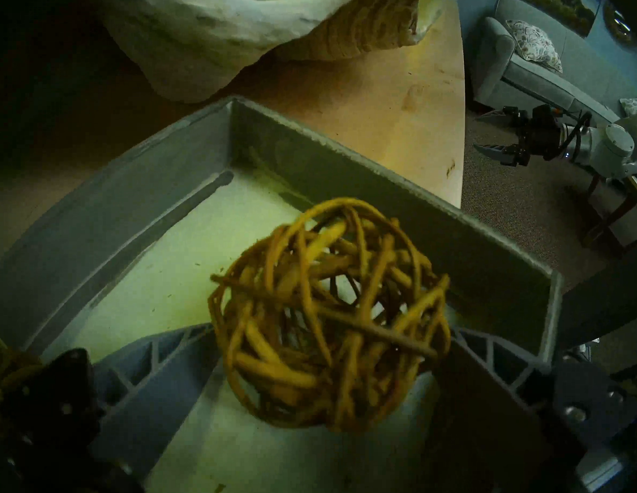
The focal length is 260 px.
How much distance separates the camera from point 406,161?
21.2 cm

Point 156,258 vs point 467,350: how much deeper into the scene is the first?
6.6 cm

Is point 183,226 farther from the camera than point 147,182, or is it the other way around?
Point 183,226

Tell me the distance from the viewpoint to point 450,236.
12.0 cm

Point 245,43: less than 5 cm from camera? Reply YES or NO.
NO

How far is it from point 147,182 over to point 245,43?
8.6 cm

